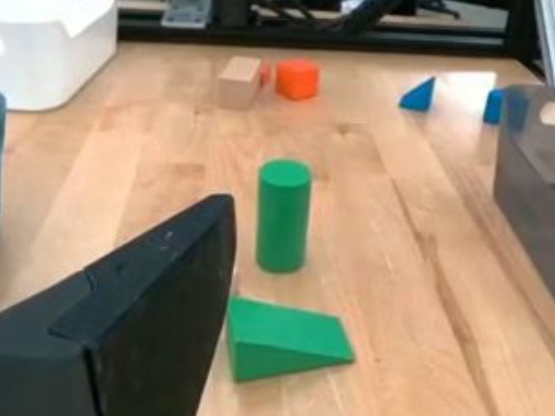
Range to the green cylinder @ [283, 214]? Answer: 32.7cm
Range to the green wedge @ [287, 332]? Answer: 28.4cm
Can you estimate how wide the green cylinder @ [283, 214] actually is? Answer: 2.9cm
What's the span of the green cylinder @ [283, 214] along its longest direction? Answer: 6.5cm
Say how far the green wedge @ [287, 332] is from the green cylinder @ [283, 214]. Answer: 6.6cm
